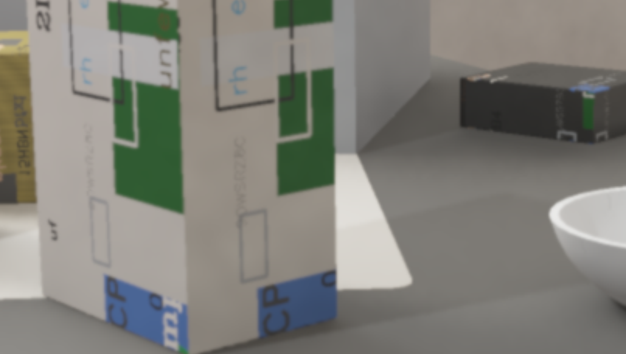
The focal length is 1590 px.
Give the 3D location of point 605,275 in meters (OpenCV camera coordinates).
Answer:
(0.100, 0.034, 0.556)

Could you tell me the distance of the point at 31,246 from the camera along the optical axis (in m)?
0.675

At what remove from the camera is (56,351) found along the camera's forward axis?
0.540m

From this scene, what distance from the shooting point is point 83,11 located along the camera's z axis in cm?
54.9

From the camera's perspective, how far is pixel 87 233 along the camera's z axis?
569mm

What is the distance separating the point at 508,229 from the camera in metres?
0.695

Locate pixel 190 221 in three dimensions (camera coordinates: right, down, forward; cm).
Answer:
(-4.0, 1.5, 52.2)

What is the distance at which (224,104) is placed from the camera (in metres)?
0.524

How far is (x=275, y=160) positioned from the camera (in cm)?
54.2

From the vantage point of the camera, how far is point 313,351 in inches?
21.17

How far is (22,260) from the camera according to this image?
2.145 feet
